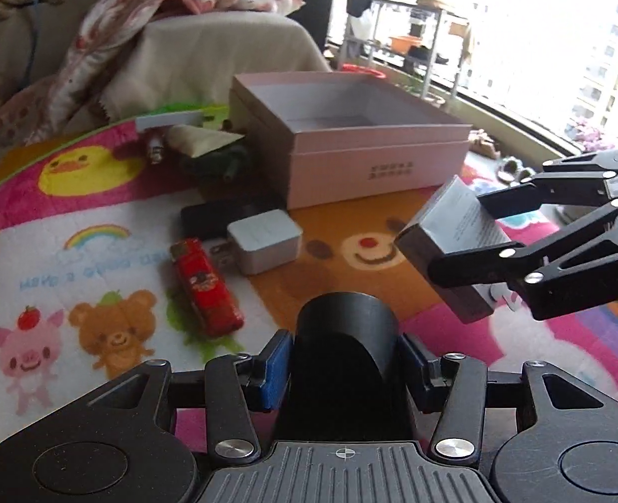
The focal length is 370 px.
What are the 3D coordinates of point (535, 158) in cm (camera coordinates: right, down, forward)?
(126.1, -52.8, 178.6)

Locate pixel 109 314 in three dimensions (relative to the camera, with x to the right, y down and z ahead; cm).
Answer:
(-12.1, 3.8, 20.2)

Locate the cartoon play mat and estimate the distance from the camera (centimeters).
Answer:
[92, 239], 24.9 centimeters

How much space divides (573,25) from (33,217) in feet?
8.696

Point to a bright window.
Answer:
(568,34)

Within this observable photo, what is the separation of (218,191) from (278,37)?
1.041ft

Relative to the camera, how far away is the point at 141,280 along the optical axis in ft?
0.746

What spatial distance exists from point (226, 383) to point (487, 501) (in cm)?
6.4

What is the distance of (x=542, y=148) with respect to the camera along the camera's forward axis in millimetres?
1721

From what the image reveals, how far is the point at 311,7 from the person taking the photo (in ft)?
3.176

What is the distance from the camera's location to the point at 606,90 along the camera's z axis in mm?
1590

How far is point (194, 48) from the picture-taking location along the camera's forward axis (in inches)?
17.72

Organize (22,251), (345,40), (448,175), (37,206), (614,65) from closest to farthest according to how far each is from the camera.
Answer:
(22,251) → (37,206) → (448,175) → (614,65) → (345,40)

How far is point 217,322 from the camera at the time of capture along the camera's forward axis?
200 millimetres

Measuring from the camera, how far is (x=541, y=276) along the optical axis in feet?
0.391

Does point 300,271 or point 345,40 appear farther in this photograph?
point 345,40

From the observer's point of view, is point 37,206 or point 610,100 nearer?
point 37,206

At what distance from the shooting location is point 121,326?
196mm

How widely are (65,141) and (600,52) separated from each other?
8.505ft
